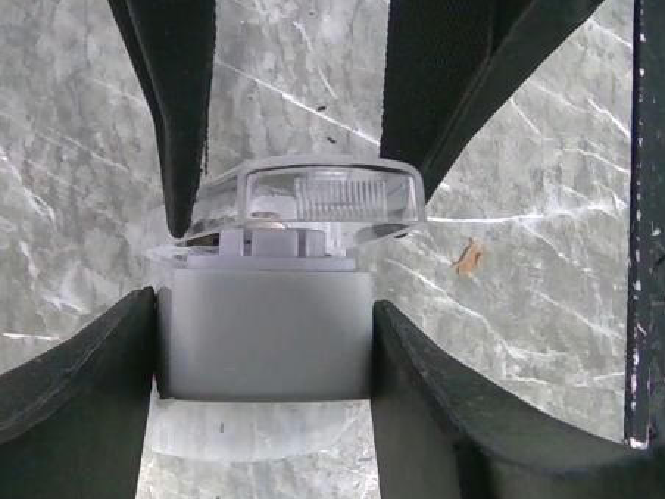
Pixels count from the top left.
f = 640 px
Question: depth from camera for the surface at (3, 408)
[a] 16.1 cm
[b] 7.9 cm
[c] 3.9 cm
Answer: [b] 7.9 cm

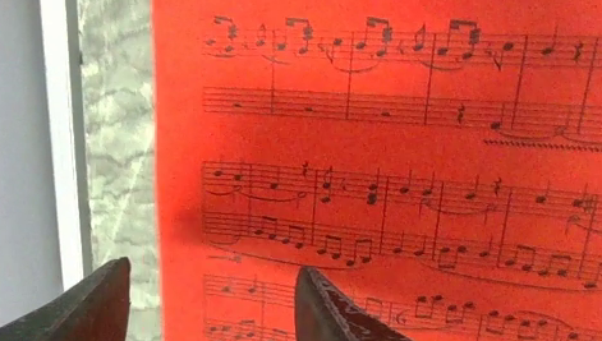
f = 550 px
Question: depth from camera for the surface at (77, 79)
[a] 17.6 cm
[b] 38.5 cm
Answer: [a] 17.6 cm

